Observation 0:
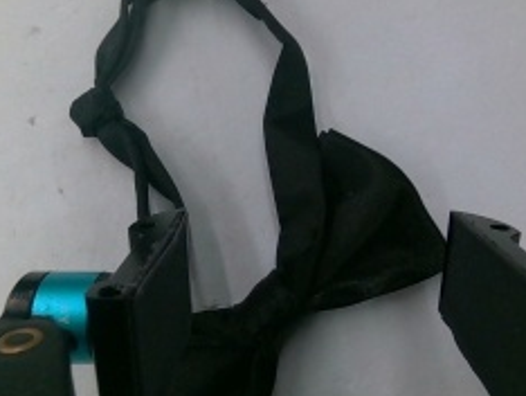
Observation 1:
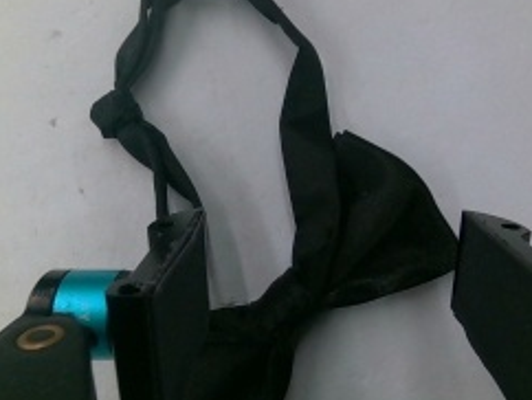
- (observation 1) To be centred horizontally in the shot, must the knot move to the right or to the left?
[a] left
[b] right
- b
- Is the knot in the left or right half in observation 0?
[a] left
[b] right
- a
